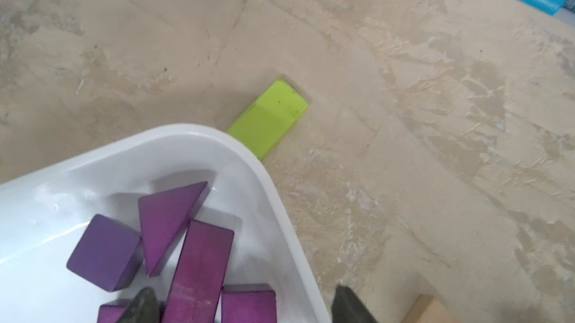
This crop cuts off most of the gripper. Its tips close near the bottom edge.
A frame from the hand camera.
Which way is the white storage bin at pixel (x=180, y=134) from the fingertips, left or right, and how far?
Left: 0.036 m.
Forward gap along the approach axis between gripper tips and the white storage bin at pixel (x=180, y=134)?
0.087 m.
